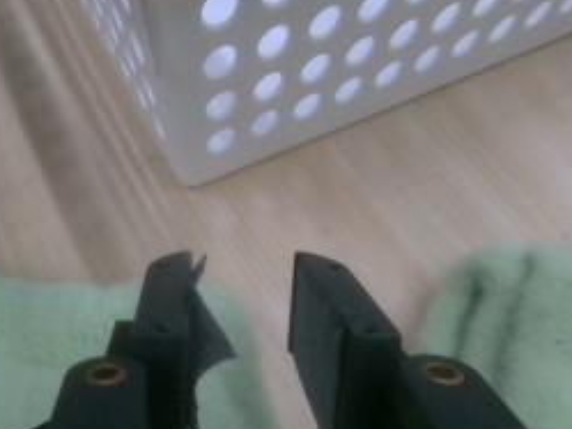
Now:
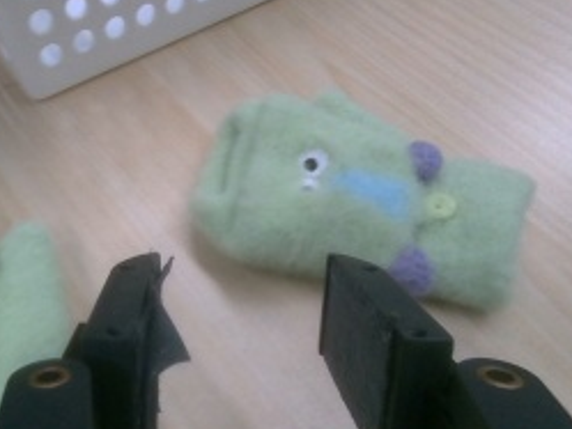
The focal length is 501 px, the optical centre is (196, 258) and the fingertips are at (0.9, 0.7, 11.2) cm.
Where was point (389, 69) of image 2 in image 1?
out of view
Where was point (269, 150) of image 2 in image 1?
[542, 339]
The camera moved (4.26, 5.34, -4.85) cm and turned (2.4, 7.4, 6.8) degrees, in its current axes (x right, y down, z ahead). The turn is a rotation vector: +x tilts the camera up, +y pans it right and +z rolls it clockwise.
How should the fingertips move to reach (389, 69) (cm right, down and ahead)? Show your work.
Same point in image 1: out of view, so can't triangulate
Estimated depth ≈ 22.9 cm
Right of the camera = (x - centre x) × depth / focal length = (389 - 196) × 22.9 / 501 = 8.8 cm
Down from the camera = (y - centre y) × depth / focal length = (69 - 258) × 22.9 / 501 = -8.6 cm
From the fingertips = (right, down, depth) - fingertips = (8.8, -8.6, 22.9) - (0.9, 0.7, 11.2) = (7.9, -9.3, 11.7) cm
Would the fingertips close on that exact spot? no
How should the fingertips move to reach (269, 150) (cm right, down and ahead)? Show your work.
Same point in image 1: (542, 339)
Lens distortion: small
With the camera's turn undone = (542, 339) rotated by (-2.4, -7.4, -6.8) degrees = (463, 319)
Disparity in x = 463 - 269 = 194 px
Pixels from centre = 463 - 196 = 267 px
Depth = (focal length × move right - pixels from centre × move ahead) / disparity = (501 × 4.26 - 267 × (-4.85)) / 194 = (2134.26 - (-1294.95)) / 194 = 3429.21 / 194 = 17.7 cm
Right of the camera = (x - centre x) × depth / focal length = (269 - 196) × 17.7 / 501 = 2.6 cm
Down from the camera = (y - centre y) × depth / focal length = (150 - 258) × 17.7 / 501 = -3.8 cm
From the fingertips = (right, down, depth) - fingertips = (2.6, -3.8, 17.7) - (0.9, 0.7, 11.2) = (1.7, -4.5, 6.5) cm
Would the fingertips close on that exact spot? no
